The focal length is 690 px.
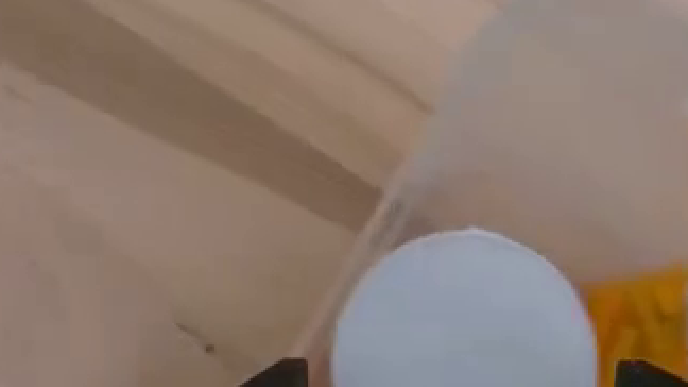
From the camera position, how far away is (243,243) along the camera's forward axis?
18.0 centimetres

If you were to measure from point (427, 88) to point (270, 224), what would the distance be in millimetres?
56

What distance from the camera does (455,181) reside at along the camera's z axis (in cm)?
18.7

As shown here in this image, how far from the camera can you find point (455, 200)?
18.6 centimetres

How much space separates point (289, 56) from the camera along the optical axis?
7.50 inches

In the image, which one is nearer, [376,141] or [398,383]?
[398,383]

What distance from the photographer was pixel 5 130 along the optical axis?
0.181m

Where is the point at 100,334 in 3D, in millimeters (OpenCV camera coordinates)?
(-60, 35, 173)

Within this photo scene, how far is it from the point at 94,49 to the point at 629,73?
14.6 centimetres

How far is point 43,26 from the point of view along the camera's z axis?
0.187 metres

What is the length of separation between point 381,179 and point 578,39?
71 millimetres

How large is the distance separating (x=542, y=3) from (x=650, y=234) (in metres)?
0.073

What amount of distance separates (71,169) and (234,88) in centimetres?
4.6

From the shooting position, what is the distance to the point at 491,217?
186mm

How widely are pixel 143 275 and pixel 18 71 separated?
0.060 m

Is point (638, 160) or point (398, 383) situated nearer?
point (398, 383)

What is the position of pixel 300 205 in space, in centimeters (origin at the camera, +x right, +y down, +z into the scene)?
(-1.1, 0.3, 18.3)

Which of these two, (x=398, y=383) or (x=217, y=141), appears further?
(x=217, y=141)

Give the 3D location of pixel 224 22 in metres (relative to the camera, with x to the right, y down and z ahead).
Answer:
(-0.031, -0.044, 0.191)

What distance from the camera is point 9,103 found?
0.183m

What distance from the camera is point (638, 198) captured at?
0.190m
